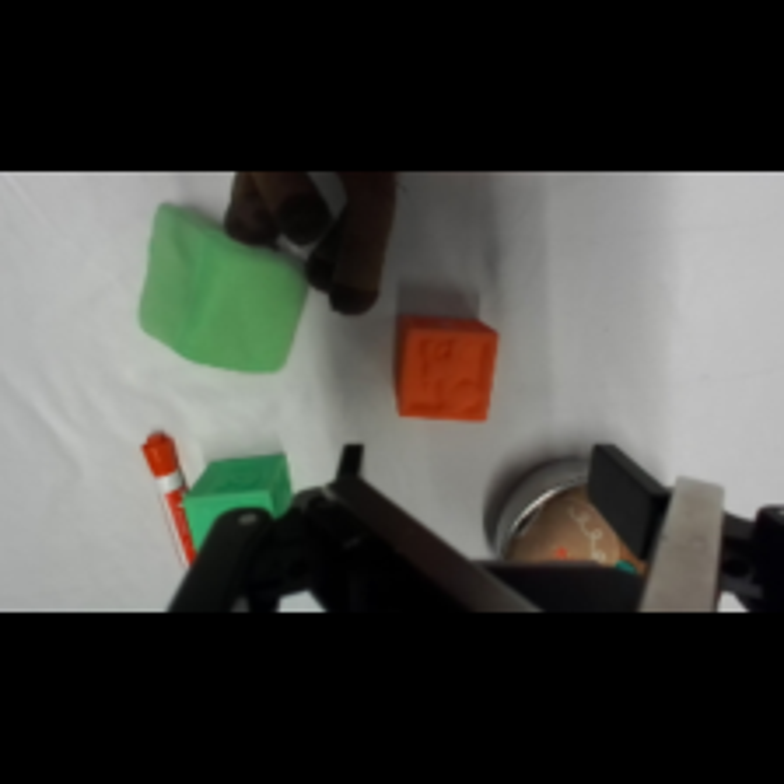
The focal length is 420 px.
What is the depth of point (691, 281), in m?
0.289
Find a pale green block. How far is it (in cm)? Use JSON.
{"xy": [215, 299], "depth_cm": 23.6}
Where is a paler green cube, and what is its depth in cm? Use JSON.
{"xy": [253, 484], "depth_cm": 27.9}
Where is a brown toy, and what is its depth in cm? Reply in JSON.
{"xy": [348, 257], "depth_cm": 23.0}
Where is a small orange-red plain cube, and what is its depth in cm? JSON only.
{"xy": [446, 365], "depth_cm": 24.9}
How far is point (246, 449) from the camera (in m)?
0.312
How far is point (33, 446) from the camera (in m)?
0.304
